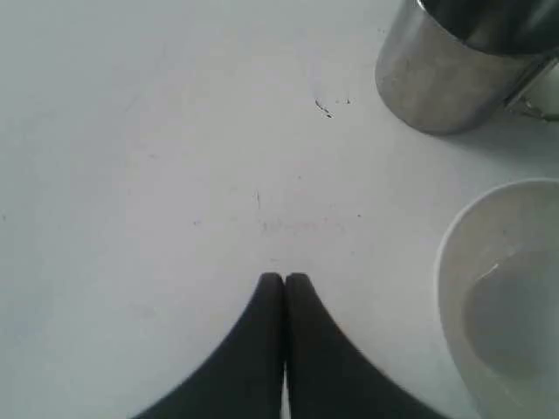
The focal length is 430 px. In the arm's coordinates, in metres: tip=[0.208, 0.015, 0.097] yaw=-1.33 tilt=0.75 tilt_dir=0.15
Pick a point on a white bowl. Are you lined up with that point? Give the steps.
White bowl: at (503, 298)
Where the gripper would land if lowered straight down: (263, 331)
Offset right in the image ≈ 0.123 m
Offset up in the image ≈ 0.017 m
Image right, in the arm's axes = (cos(yaw), sin(yaw)) = (cos(-1.33), sin(-1.33)) = (0.238, -0.971)
Image up, in the arm's axes = (-sin(yaw), cos(yaw)) = (0.971, 0.238)
Move = offset right × image right + offset up × image up = 0.123 × (0.238, -0.971) + 0.017 × (0.971, 0.238) = (0.046, -0.115) m
Goal = tip + move = (0.208, 0.015) + (0.046, -0.115) = (0.254, -0.100) m
Distance to move = √(0.046² + (-0.115)²) = 0.124 m
Lined up (within 0.02 m)? 0.124 ≥ 0.02, so no
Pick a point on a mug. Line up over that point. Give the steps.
Mug: at (453, 60)
Where the gripper would land if lowered straight down: (263, 331)
Offset right in the image ≈ 0.082 m
Offset up in the image ≈ 0.114 m
Image right, in the arm's axes = (cos(yaw), sin(yaw)) = (cos(-1.33), sin(-1.33)) = (0.238, -0.971)
Image up, in the arm's axes = (-sin(yaw), cos(yaw)) = (0.971, 0.238)
Move = offset right × image right + offset up × image up = 0.082 × (0.238, -0.971) + 0.114 × (0.971, 0.238) = (0.130, -0.052) m
Goal = tip + move = (0.208, 0.015) + (0.130, -0.052) = (0.338, -0.037) m
Distance to move = √(0.130² + (-0.052)²) = 0.140 m
Lined up before moving (within 0.02 m)? 0.140 ≥ 0.02, so no
